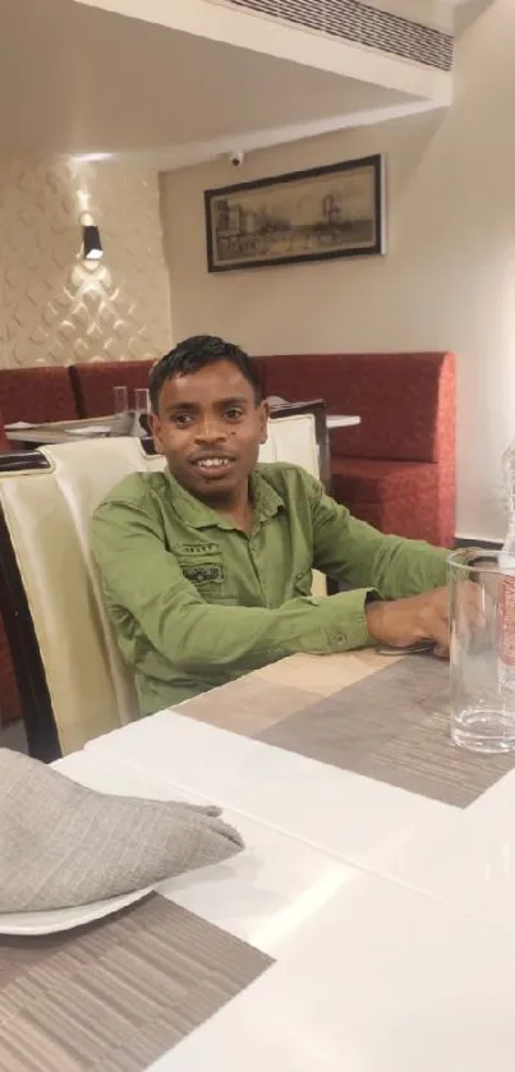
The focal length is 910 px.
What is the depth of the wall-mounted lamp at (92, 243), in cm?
537.5
